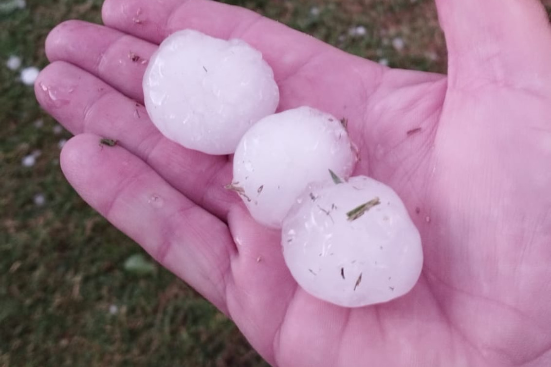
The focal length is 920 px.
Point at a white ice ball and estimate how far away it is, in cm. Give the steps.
Location: (352, 243)
Edges: (287, 217), (420, 270)
Span in pixels = sqrt((420 - 287)^2 + (270 - 217)^2) = 143 px
Actual span: about 4.4 cm
Depth = focal length * actual span / span in pixels = 920 * 4.4 / 143 = 28.3 cm
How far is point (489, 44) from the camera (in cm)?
29.6
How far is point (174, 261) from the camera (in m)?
0.318
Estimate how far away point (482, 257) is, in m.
0.285
